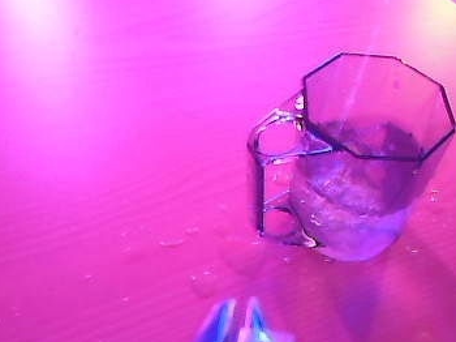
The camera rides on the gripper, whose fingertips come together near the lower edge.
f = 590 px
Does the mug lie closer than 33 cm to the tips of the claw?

yes

